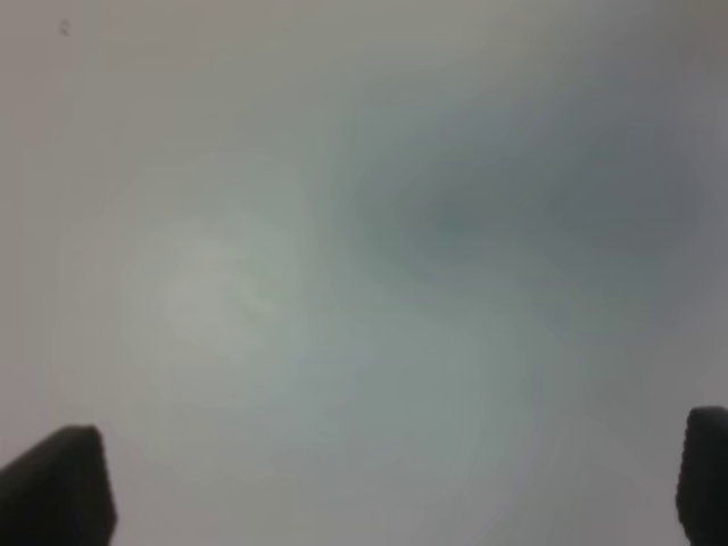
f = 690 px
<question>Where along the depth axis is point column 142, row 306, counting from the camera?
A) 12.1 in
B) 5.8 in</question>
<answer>A</answer>
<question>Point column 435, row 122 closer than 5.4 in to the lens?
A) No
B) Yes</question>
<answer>A</answer>
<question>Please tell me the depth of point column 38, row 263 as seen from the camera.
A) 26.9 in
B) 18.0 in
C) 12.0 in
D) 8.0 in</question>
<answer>C</answer>
